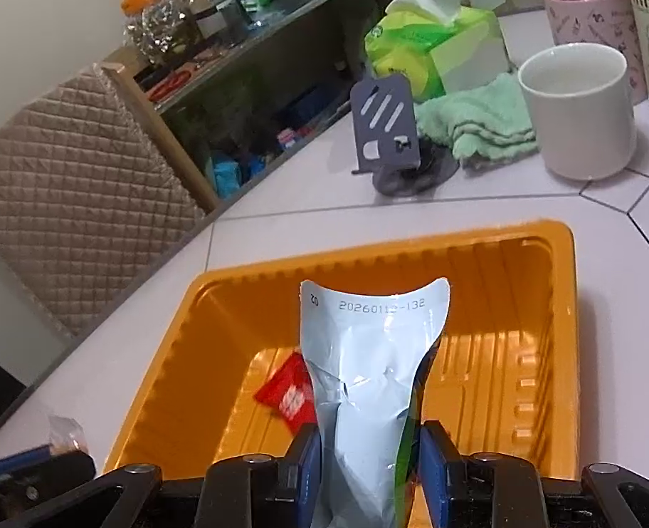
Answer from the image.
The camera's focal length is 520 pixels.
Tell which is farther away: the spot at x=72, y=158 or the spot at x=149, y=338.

spot at x=72, y=158

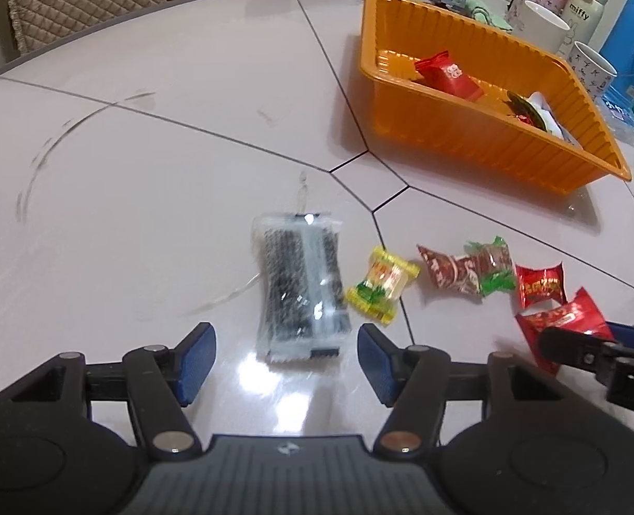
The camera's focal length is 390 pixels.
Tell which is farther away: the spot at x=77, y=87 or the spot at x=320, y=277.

spot at x=77, y=87

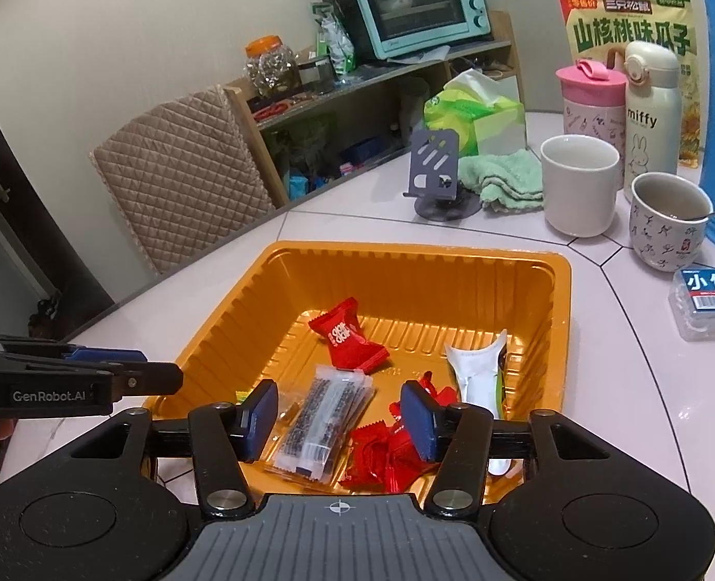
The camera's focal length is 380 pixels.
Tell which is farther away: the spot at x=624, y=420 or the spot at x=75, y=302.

spot at x=75, y=302

